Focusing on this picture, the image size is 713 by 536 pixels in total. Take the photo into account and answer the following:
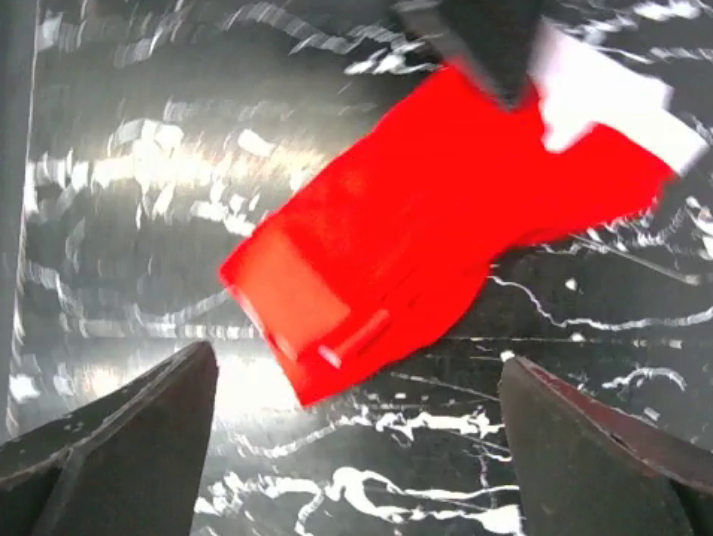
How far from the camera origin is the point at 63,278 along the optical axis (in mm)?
308

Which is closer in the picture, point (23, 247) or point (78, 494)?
point (78, 494)

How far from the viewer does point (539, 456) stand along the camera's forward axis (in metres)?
0.114

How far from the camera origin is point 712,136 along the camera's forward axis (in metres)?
0.300

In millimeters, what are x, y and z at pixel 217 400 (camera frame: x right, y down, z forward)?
(-71, 68, 295)

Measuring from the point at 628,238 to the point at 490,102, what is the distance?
0.325ft

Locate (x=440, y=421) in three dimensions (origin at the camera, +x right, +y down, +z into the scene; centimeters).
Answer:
(4.2, 7.7, 28.8)

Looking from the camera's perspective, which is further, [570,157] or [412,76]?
[412,76]

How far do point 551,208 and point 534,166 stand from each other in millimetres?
21

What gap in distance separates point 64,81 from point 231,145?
0.101 meters

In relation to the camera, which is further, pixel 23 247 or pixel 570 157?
pixel 23 247

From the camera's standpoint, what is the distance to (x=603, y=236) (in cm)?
29.6

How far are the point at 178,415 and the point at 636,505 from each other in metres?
0.086

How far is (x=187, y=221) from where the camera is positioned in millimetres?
308

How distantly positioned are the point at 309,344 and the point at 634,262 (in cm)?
16.9

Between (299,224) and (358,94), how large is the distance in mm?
87

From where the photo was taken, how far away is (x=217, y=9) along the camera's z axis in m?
0.323

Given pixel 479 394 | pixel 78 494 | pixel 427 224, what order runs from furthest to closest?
pixel 479 394, pixel 427 224, pixel 78 494

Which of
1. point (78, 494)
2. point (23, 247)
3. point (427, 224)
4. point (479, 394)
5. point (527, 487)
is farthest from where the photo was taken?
point (23, 247)

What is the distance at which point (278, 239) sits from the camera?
26.8 centimetres

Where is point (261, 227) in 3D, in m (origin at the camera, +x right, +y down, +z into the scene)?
(-0.044, -0.019, 0.275)

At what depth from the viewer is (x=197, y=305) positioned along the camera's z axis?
0.991ft

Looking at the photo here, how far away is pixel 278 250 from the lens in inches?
10.52
